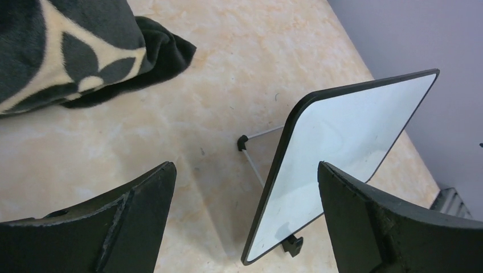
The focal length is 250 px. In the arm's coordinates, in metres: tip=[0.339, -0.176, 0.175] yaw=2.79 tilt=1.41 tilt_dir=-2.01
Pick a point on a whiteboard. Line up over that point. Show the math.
Whiteboard: pixel (347, 119)
Going straight down, the gripper lands at: (176, 216)
Gap right in the picture ≈ 0.100 m
Gap up in the picture ≈ 0.063 m
Picture right, in the arm's axes = (cos(yaw), sin(yaw)) = (cos(2.79), sin(2.79)) = (-0.939, 0.344)
Picture up, in the arm's axes = (-sin(yaw), cos(yaw)) = (-0.344, -0.939)
Move = gap right * picture right + gap up * picture up = 0.100 * (-0.939, 0.344) + 0.063 * (-0.344, -0.939) = (-0.116, -0.025) m
Target = tip + move = (0.339, -0.176) + (-0.116, -0.025) = (0.223, -0.201) m
Distance to move = sqrt((-0.116)^2 + (-0.025)^2) = 0.119 m
Already lined up (within 0.02 m)? 0.119 >= 0.02, so no
